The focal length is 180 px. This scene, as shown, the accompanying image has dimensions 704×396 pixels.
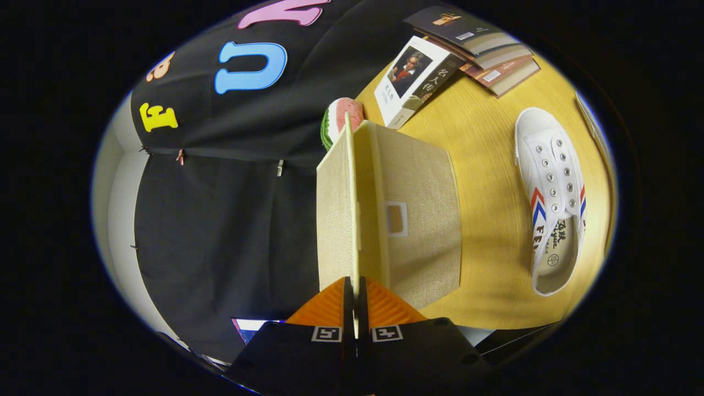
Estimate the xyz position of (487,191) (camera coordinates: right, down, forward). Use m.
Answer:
(0.198, -0.024, 0.223)

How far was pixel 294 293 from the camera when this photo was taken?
821 millimetres

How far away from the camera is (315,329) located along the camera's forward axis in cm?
6.7

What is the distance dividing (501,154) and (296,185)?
98.2 centimetres

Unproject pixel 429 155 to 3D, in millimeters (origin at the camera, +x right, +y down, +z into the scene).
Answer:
(107, -85, 244)

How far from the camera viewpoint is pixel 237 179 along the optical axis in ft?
2.812

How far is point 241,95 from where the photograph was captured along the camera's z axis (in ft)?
1.781

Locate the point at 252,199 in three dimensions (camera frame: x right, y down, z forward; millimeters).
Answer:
(-572, -33, 870)

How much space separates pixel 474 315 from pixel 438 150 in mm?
333

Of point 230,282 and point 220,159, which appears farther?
point 220,159

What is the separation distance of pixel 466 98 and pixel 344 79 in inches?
22.14

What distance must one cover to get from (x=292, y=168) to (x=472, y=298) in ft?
3.524

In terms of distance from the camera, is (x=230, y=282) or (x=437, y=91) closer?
(x=437, y=91)

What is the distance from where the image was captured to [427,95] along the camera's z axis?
276 mm

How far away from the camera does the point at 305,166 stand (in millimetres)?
1033

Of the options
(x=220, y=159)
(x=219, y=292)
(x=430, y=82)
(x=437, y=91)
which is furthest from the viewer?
(x=220, y=159)

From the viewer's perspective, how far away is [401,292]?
0.177m

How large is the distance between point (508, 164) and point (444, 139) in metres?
0.140

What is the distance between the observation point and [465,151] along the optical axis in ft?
0.835

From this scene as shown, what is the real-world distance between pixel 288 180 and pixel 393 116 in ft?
2.601

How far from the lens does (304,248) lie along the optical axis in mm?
918

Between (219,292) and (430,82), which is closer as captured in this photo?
(430,82)

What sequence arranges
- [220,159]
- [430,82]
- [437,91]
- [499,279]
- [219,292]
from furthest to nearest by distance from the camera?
[220,159] → [219,292] → [437,91] → [430,82] → [499,279]
